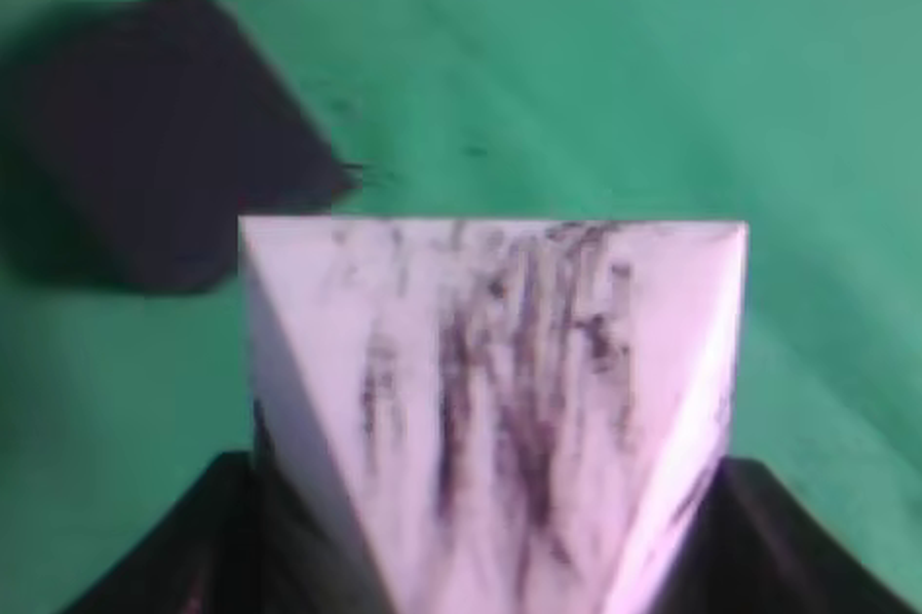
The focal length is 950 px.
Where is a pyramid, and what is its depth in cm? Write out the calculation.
Location: (494, 398)
Edges: (264, 481), (706, 488)
Span in the image = √((706 − 264)² + (488 − 481)²) = 442 px
Real span ≈ 4.8 cm
Depth = focal length × real span ÷ span in the image = 950 × 4.8 ÷ 442 = 10.3 cm
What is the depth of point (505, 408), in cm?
9.5
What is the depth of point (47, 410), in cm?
32.3
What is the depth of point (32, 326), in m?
0.32
